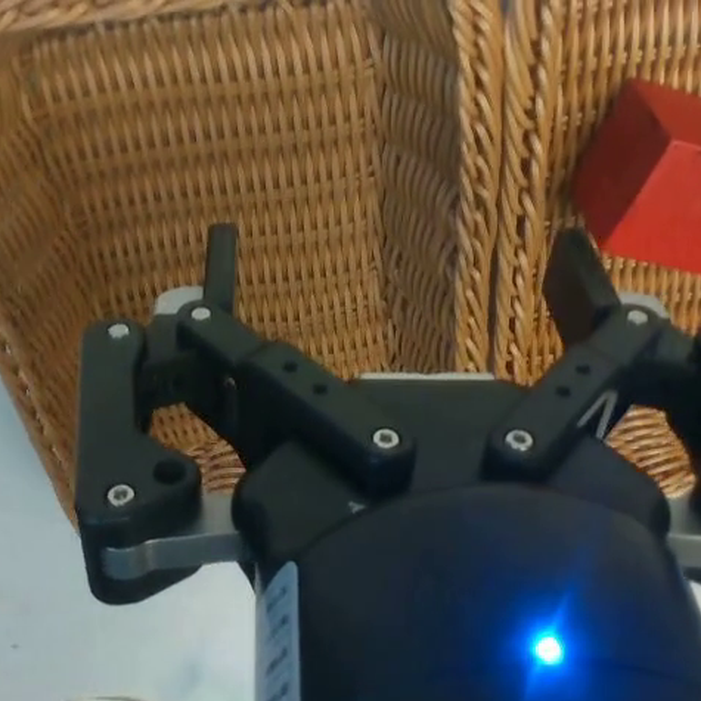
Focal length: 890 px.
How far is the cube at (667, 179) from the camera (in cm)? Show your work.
Real size: about 6.5 cm
Opposite edges: (647, 262), (689, 94)
Apparent size = sqrt((689 - 647)^2 + (262 - 94)^2) = 173 px
Depth = focal length * real size / apparent size = 890 * 6.5 / 173 = 33.4 cm
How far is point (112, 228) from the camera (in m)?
0.382
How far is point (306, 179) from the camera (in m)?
0.372
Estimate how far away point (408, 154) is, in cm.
34.7
